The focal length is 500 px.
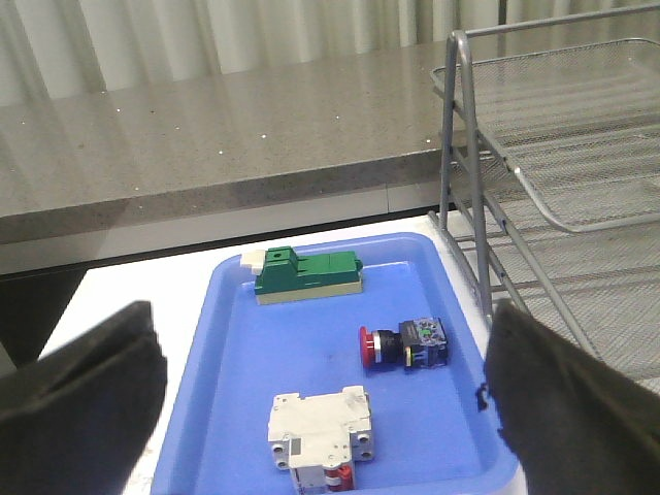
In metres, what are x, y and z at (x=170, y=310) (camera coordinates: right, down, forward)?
(-0.184, 0.099, 0.585)

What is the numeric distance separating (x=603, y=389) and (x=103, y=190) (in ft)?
2.281

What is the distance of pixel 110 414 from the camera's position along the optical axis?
0.275 ft

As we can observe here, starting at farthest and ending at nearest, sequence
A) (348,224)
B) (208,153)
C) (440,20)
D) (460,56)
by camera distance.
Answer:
1. (440,20)
2. (208,153)
3. (348,224)
4. (460,56)

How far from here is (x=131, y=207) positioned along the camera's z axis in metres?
0.655

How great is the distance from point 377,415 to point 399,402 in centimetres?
2.2

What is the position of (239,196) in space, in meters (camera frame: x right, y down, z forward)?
(-0.119, -0.037, 0.660)

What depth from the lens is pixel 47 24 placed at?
3.612ft

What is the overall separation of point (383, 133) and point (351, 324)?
310 millimetres

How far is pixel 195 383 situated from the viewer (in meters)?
0.444

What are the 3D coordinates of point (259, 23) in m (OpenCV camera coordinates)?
(-0.158, -0.445, 1.122)

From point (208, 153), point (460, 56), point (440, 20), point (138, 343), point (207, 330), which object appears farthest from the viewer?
point (440, 20)

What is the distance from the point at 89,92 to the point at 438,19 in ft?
2.680

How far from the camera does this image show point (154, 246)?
69.1 cm

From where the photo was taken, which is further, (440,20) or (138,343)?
(440,20)

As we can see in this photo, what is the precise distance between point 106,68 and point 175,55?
159mm

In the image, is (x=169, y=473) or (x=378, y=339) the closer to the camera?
(x=169, y=473)

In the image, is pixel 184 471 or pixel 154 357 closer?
pixel 154 357

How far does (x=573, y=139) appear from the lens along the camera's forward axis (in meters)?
0.473

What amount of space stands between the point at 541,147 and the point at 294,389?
0.315 m

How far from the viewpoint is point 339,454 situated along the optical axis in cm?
35.5

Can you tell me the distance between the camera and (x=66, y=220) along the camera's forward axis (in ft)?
2.152

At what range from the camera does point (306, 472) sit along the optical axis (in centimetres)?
35.3
